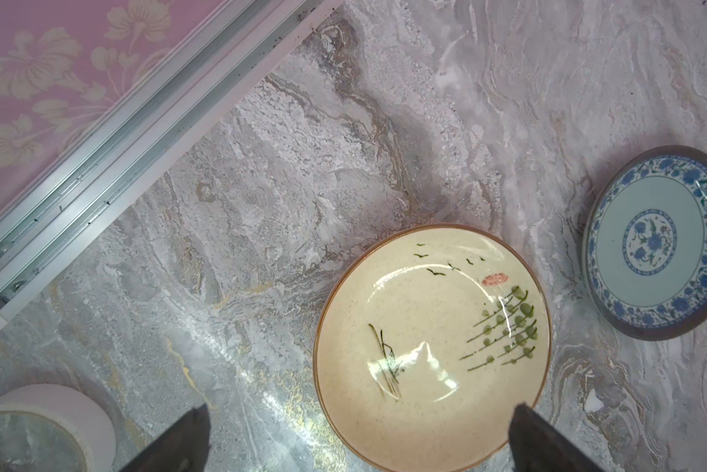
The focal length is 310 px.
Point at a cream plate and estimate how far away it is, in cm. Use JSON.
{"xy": [432, 346], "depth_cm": 24.9}
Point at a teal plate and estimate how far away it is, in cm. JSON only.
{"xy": [662, 252], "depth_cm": 27.3}
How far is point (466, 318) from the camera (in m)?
0.25
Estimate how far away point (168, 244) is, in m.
0.22
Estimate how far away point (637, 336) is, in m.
0.26
